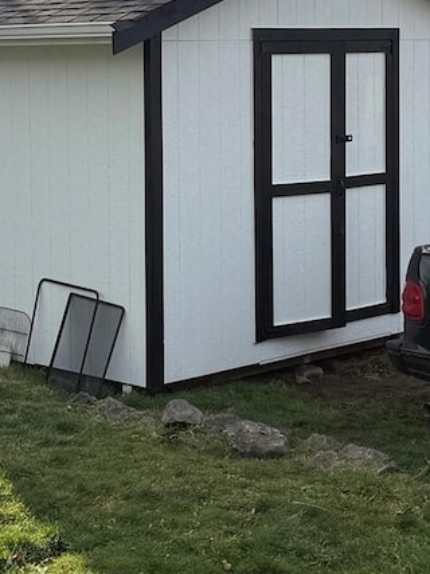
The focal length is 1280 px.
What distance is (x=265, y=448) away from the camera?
270 inches

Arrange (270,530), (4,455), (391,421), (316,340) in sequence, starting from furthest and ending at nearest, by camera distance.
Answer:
(316,340) → (391,421) → (4,455) → (270,530)

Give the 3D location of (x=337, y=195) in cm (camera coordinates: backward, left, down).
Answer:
(-945, -91, -67)

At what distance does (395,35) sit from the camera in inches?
388

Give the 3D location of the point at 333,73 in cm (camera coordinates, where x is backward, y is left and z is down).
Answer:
(-932, -87, -157)

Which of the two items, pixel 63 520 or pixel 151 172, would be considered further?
pixel 151 172

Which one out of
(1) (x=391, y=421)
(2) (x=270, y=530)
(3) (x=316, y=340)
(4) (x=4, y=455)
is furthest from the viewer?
(3) (x=316, y=340)

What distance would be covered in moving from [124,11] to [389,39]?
8.46 feet

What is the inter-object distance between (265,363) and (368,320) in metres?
1.13

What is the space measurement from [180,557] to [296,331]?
4144 millimetres

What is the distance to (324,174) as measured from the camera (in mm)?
9344

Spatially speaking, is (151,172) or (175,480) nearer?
(175,480)

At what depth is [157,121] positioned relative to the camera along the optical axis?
8258 mm

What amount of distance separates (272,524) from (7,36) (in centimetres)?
447

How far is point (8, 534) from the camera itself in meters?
5.49

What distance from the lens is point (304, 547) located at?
17.6ft

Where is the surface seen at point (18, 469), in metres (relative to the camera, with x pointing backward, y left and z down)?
(-6.46, 0.98, 0.91)

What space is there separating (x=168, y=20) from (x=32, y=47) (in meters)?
1.41

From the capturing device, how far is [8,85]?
927 cm

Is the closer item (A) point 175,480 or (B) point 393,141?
(A) point 175,480

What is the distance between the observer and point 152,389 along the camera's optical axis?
8.46 m

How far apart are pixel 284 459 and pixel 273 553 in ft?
5.11

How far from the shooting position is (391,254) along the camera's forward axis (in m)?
10.1
